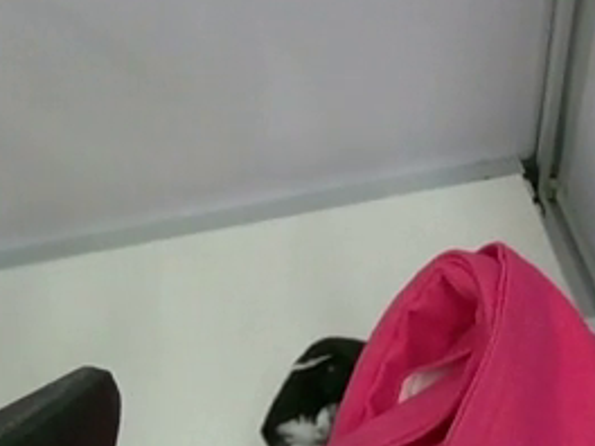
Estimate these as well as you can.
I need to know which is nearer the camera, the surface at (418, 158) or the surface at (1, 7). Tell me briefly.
Looks like the surface at (1, 7).
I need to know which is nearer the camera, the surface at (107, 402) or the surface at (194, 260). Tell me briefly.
Looks like the surface at (107, 402).
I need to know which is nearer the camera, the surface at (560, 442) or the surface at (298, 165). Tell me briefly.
Looks like the surface at (560, 442).
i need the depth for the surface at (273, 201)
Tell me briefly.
About 78.5 centimetres from the camera.
